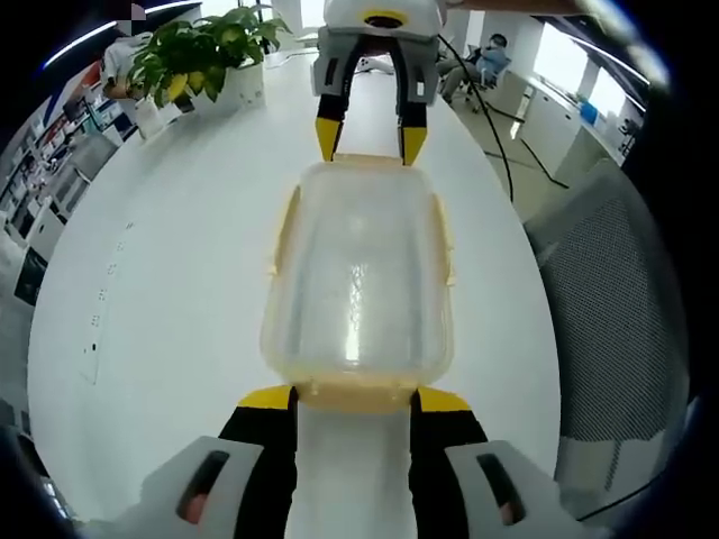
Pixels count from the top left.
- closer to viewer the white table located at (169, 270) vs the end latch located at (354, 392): end latch
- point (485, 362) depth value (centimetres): 18.4
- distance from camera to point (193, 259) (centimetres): 22.8
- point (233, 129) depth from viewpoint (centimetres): 36.9
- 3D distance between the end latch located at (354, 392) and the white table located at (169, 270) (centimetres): 25.9
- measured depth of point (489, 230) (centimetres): 25.3
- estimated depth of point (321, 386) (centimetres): 10.7
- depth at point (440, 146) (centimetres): 33.4
